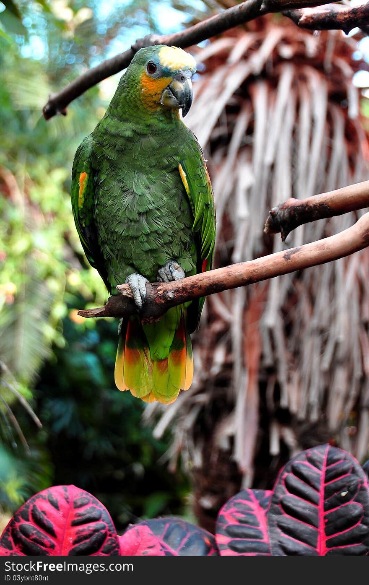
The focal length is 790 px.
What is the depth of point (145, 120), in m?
0.708
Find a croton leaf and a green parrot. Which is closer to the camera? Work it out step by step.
Croton leaf: pixel (181, 537), depth ≈ 60.8 cm
Green parrot: pixel (148, 214), depth ≈ 72.1 cm
Depths: 60.8 < 72.1
Answer: croton leaf
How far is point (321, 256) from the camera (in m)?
0.548
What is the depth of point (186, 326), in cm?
76.2
